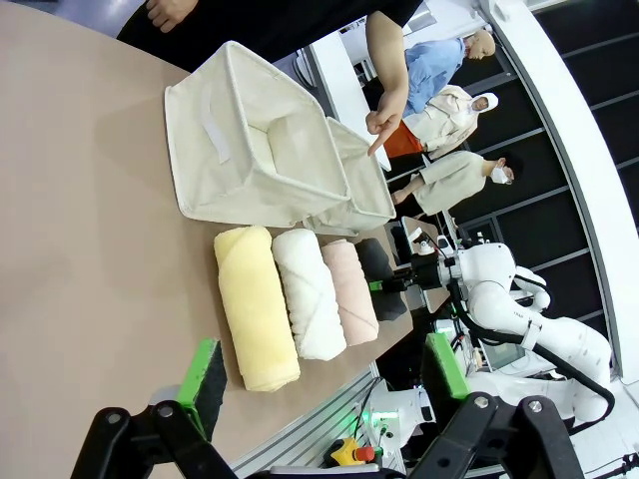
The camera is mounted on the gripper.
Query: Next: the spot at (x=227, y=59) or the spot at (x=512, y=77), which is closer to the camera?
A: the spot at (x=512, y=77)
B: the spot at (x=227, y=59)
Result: B
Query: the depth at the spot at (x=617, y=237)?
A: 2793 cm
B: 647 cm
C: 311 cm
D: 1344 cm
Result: C
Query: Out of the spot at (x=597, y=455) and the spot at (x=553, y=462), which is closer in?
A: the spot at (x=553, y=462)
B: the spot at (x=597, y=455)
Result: A
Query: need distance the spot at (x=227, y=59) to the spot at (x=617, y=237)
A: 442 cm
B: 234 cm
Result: A
